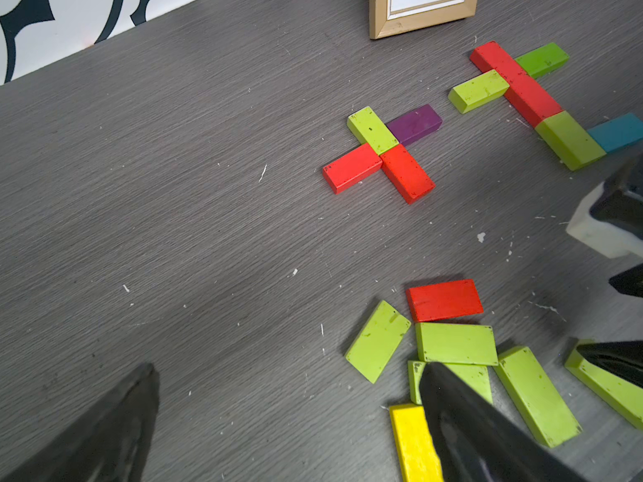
Taking its longest dimension, the red arm block at pixel [359, 164] measures about 62 mm.
Along the camera's viewing axis, the lime green block at pixel [550, 420] is 214 mm out.
Along the camera's viewing axis, the red arm block at pixel [359, 164] is 305 mm out.
The physical width of the red arm block at pixel [359, 164] comes out to 33 mm.
